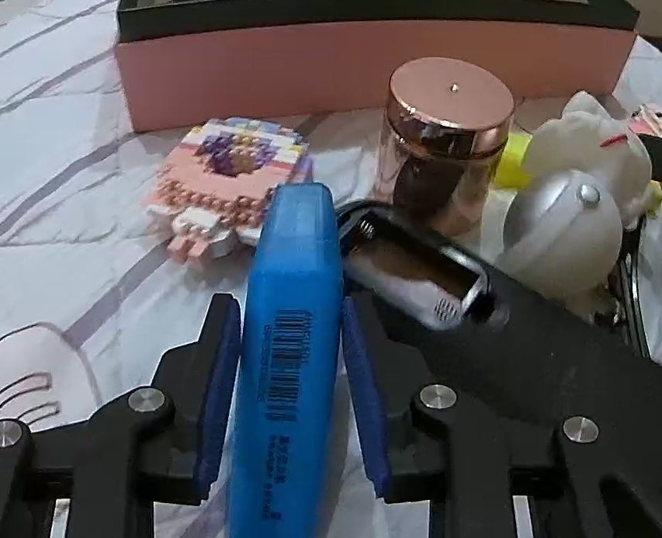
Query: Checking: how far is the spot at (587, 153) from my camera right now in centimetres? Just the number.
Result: 13.9
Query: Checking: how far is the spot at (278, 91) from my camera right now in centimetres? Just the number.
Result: 19.6
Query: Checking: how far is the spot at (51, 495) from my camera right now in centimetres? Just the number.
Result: 6.7
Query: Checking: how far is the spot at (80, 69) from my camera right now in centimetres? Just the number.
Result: 21.4
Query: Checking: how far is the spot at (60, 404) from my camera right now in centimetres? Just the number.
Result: 12.1
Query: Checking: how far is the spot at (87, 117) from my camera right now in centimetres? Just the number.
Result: 19.3
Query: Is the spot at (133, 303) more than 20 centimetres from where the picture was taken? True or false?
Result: false
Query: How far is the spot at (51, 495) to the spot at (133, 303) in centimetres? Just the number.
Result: 8.5
